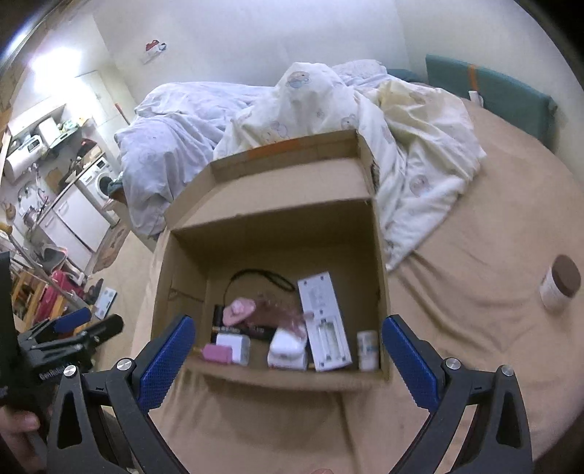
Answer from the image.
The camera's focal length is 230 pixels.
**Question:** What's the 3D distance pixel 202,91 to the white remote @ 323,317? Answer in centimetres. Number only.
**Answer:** 113.4

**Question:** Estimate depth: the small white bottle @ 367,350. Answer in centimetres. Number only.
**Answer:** 23.0

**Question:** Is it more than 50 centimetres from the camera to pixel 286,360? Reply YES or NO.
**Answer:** NO

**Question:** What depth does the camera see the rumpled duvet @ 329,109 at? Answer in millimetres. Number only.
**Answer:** 366

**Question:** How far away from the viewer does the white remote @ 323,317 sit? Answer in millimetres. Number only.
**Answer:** 261

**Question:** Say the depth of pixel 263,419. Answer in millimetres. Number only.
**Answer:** 224

